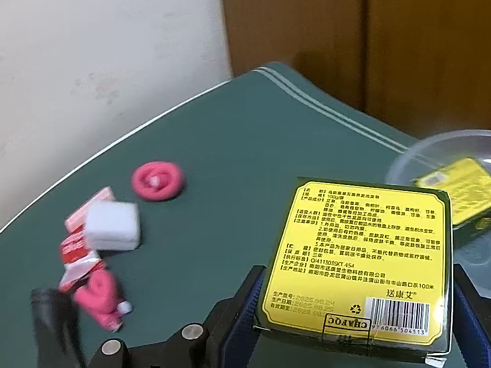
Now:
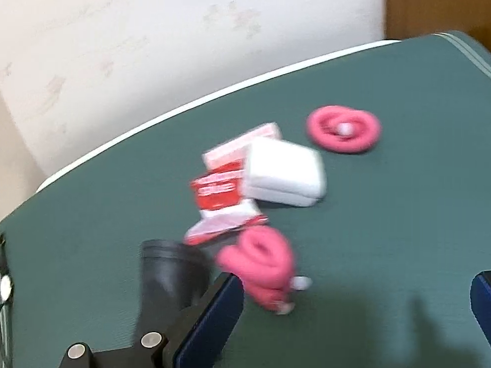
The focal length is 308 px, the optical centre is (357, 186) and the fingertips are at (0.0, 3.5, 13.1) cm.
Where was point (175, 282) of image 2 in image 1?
[51, 318]
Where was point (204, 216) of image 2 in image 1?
[67, 268]
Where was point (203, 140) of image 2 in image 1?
[67, 209]
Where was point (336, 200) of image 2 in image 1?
[155, 240]
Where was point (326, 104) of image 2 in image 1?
[146, 162]
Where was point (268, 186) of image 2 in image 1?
[101, 238]
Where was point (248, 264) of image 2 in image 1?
[90, 297]
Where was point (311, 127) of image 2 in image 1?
[135, 184]
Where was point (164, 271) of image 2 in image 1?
[43, 311]
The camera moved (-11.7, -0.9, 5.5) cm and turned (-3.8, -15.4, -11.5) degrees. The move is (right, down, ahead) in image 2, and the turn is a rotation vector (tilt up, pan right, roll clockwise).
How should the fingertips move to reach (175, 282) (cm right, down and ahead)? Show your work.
Same point in image 1: (51, 318)
Lens distortion: too large to triangulate
Depth by eye ≈ 15.7 cm
Right of the camera ≈ -11.0 cm
Down from the camera ≈ 5.8 cm
Offset = (right, down, depth) − fingertips = (-11.0, 5.8, 15.7) − (0.0, 3.5, 13.1) = (-11.0, 2.3, 2.6) cm
Is that point where the fingertips would close? no
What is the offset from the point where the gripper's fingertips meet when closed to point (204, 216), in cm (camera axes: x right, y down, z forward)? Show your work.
Same point in image 1: (67, 268)
Lens distortion: too large to triangulate
Depth by eye ≈ 20.8 cm
Right of the camera ≈ -11.4 cm
Down from the camera ≈ 2.2 cm
Offset = (right, down, depth) − fingertips = (-11.4, 2.2, 20.8) − (0.0, 3.5, 13.1) = (-11.4, -1.3, 7.7) cm
Is that point where the fingertips would close? no
